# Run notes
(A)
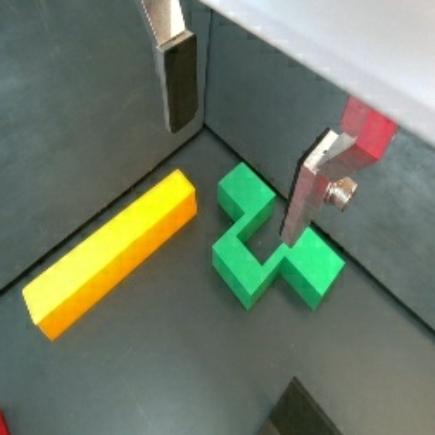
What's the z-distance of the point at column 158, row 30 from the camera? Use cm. 14.0
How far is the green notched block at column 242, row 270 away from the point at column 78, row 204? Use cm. 21.6
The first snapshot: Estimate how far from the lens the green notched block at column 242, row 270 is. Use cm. 29.2
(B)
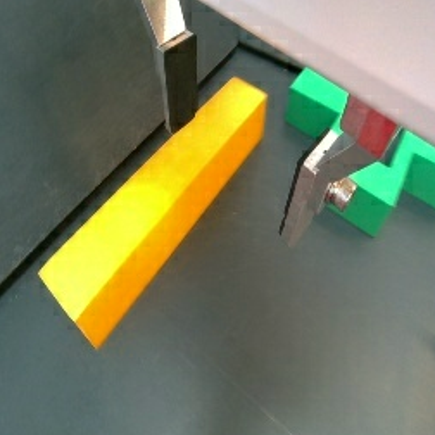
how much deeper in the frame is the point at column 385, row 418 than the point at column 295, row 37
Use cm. 8.9
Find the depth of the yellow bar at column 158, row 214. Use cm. 17.7
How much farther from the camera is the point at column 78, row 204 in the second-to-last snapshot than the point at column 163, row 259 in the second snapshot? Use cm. 14.0
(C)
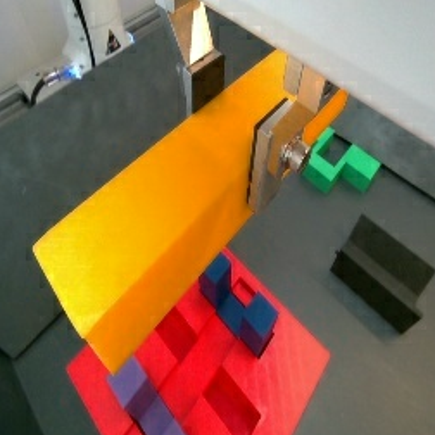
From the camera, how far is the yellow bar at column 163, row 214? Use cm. 11.8
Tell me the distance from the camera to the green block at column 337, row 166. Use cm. 51.3
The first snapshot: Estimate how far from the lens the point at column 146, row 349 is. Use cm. 28.0
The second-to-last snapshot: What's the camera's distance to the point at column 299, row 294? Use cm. 19.1
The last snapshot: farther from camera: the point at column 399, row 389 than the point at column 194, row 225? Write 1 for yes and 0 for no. 1
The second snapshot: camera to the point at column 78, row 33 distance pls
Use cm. 22.2
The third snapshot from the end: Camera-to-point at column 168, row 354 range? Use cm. 27.8
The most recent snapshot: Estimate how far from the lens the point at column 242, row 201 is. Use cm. 14.6
